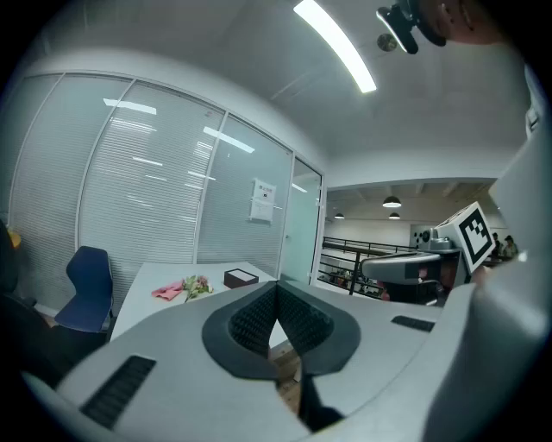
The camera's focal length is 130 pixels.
(1) Distance from camera: which is greater, the spot at pixel x=161, y=196 or the spot at pixel x=300, y=120?
Solution: The spot at pixel x=300, y=120
(2) depth of the spot at pixel x=350, y=239
Give it in feet.
Solution: 15.5 feet
(3) Estimate how far the spot at pixel x=161, y=196 lies from the spot at pixel x=276, y=160 in the physical scene. Give it in feet.
Solution: 4.6 feet
(4) hey which is further back, the spot at pixel x=276, y=160 or the spot at pixel x=341, y=179
Solution: The spot at pixel x=341, y=179
